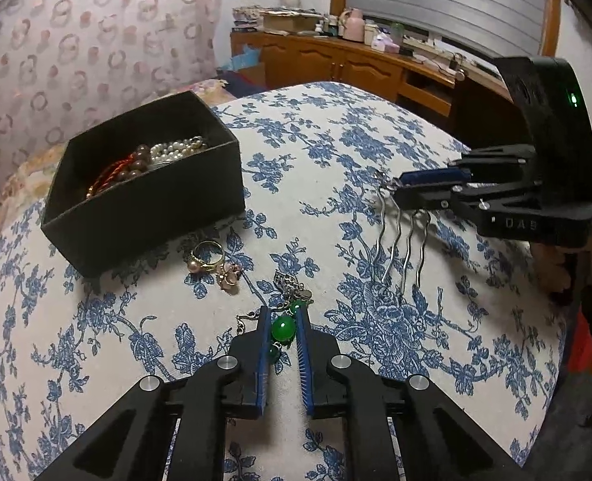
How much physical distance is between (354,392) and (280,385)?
0.059 meters

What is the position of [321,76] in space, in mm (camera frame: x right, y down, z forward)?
(166, -1006, 1314)

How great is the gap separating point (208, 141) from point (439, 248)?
7.98 inches

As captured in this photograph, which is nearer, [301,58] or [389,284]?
[389,284]

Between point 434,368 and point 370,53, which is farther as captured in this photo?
point 370,53

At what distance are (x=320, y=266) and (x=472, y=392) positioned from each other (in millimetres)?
127

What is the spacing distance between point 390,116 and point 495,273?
25.1cm

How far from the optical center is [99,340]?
0.107m

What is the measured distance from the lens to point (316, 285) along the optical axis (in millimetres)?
144

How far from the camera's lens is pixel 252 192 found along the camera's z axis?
18.8 cm

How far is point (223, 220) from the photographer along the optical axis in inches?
6.65

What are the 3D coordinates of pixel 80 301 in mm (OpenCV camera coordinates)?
(-143, 39, 120)

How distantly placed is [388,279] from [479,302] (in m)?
0.076

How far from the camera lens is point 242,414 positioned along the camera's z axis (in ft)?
0.202

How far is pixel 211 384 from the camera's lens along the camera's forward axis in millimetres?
63

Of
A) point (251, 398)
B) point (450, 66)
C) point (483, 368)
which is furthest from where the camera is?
point (450, 66)

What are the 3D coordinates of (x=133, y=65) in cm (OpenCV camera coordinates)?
(-115.4, -130.2, 122.5)

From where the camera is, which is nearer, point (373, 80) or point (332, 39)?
point (373, 80)

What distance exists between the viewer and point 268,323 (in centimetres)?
10.5

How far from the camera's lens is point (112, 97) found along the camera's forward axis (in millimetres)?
1275

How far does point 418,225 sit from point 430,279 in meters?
0.047

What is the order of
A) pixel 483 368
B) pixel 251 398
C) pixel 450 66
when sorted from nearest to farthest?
pixel 251 398 → pixel 483 368 → pixel 450 66

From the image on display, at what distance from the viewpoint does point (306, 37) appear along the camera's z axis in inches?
47.76
